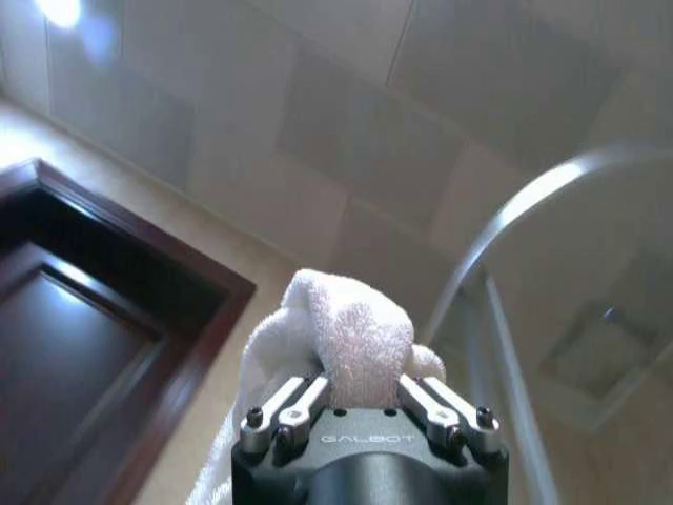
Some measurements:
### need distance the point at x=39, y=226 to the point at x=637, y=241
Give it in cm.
191.7 centimetres

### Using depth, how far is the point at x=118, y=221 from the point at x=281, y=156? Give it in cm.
57.9 centimetres

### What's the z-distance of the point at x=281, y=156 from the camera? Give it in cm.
126.2 centimetres

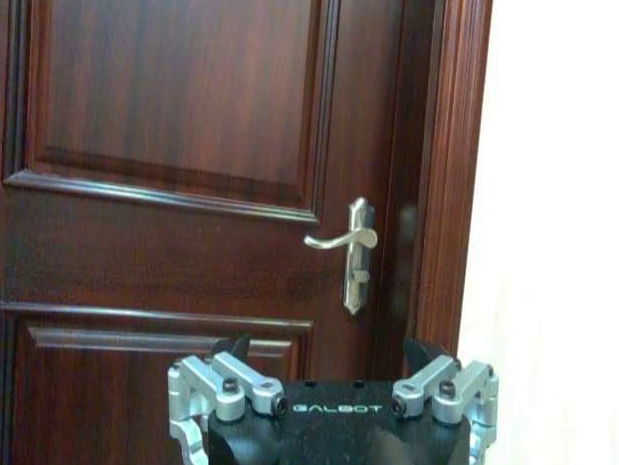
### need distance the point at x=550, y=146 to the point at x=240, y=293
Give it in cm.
53.3 centimetres

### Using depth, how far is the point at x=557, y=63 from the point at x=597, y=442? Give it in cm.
49.8 centimetres

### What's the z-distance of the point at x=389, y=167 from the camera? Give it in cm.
56.9 centimetres

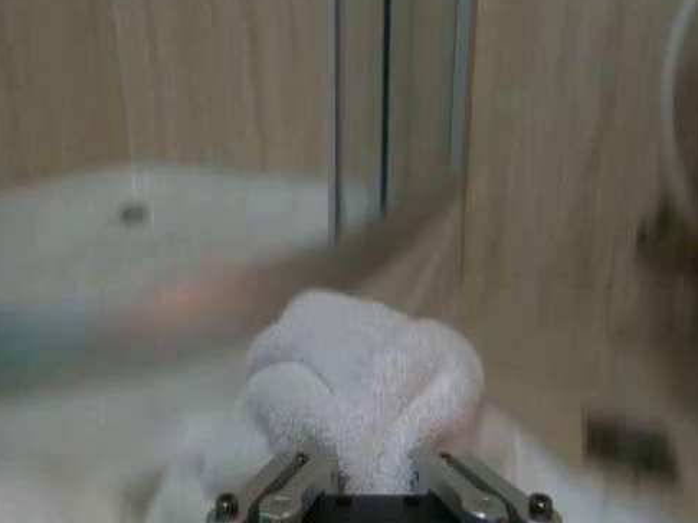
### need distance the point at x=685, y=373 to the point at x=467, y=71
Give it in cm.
49.0 centimetres

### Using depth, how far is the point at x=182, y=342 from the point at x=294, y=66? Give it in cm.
65.0 centimetres

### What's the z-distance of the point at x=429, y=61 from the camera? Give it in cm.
85.8 centimetres

